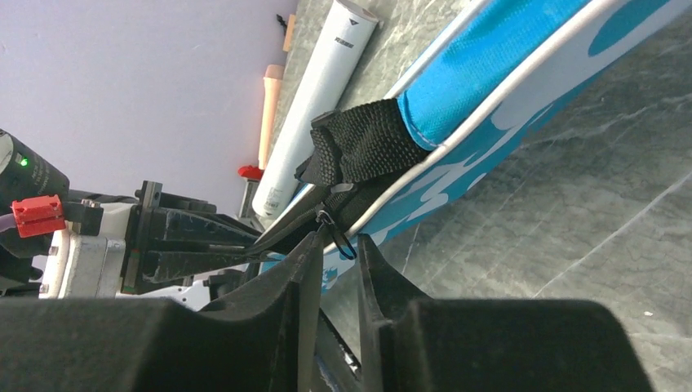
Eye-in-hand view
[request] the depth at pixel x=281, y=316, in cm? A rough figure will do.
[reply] Around 7 centimeters.
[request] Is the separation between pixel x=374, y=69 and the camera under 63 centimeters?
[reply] yes
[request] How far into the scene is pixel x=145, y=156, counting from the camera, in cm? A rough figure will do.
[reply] That's 73 centimeters.
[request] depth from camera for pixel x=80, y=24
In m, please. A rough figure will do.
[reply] About 0.61 meters.
